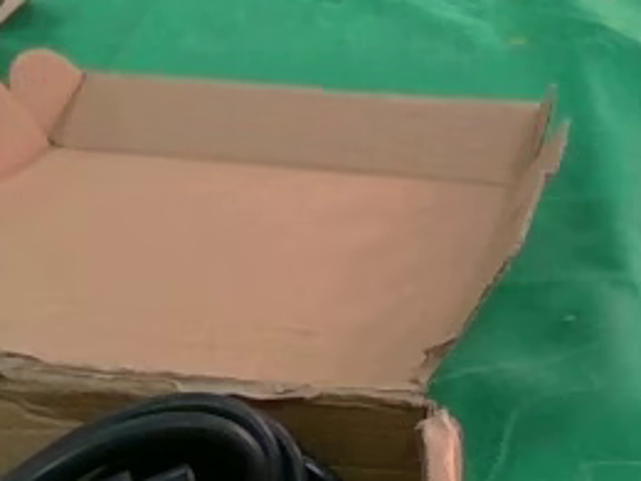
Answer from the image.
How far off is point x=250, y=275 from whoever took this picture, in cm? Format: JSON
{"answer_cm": 35.1}
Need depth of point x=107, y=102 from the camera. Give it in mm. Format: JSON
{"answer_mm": 493}
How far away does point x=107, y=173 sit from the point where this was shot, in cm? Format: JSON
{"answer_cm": 44.9}
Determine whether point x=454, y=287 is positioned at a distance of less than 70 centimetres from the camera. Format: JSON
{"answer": true}
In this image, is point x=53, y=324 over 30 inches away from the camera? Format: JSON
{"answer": false}
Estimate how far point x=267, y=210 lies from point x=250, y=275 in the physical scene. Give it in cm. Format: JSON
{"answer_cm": 5.5}
